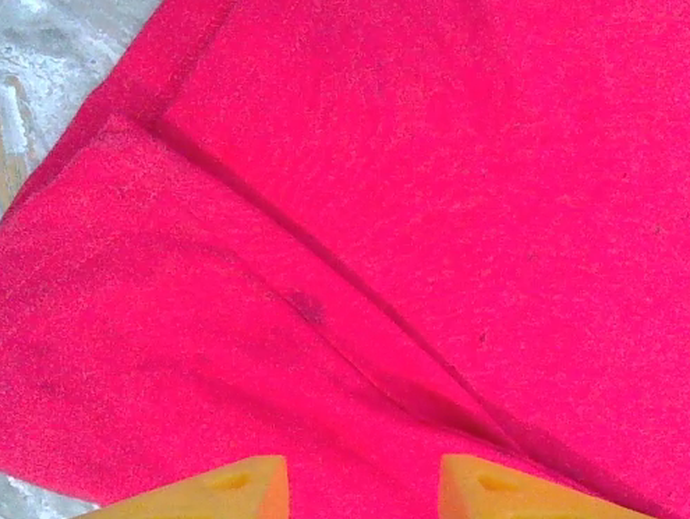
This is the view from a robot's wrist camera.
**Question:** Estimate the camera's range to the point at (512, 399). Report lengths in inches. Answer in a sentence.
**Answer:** The range from the camera to the point at (512, 399) is 7.7 inches.

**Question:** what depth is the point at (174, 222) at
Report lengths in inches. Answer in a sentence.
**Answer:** The distance between the lens and the point at (174, 222) is 6.7 inches.

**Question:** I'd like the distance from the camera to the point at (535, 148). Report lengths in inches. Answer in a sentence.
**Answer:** The point at (535, 148) sits 7.3 inches from the camera.

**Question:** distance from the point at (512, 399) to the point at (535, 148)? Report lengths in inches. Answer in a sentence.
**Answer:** As the crow flies, the point at (512, 399) to the point at (535, 148) is 3.5 inches.

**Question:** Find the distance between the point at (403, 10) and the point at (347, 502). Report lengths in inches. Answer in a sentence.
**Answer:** The point at (347, 502) lies at a distance from the point at (403, 10) of about 6.6 inches.

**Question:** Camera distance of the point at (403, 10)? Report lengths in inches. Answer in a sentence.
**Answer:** Looking through the camera, the point at (403, 10) is about 6.8 inches away.

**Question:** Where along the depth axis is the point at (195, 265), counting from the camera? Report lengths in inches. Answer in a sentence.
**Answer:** The point at (195, 265) appears at a camera distance of 6.9 inches.

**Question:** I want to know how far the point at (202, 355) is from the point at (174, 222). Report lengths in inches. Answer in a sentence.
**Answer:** Measured point to point, the point at (202, 355) and the point at (174, 222) are 1.7 inches apart.

